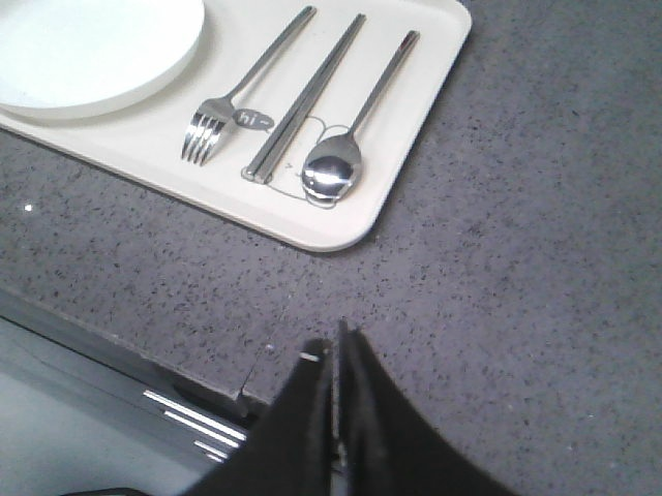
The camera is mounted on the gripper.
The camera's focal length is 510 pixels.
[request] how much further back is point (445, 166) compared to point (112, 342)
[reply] 2.6 inches
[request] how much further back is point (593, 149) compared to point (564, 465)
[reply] 4.3 inches
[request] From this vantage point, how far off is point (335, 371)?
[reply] 7.5 inches
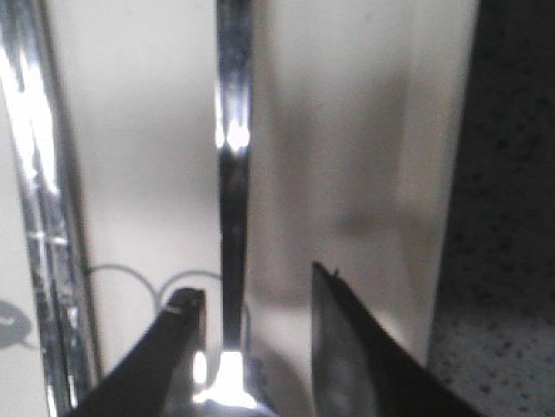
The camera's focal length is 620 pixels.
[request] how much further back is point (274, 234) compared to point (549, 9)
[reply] 1.0 inches
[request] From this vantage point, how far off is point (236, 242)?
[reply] 5.5 inches
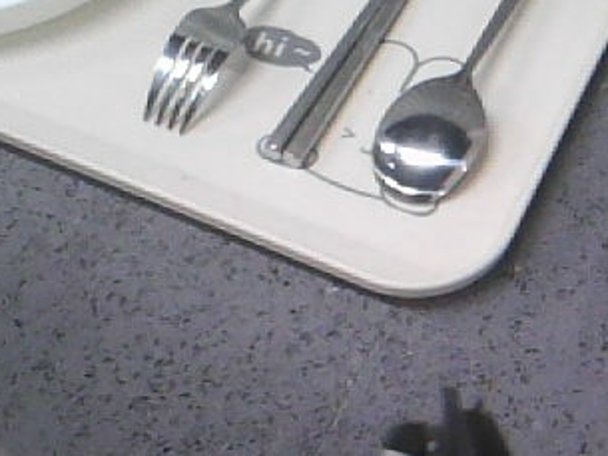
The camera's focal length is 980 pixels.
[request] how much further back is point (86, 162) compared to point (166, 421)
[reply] 2.0 inches
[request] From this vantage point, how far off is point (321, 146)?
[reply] 13.5 inches
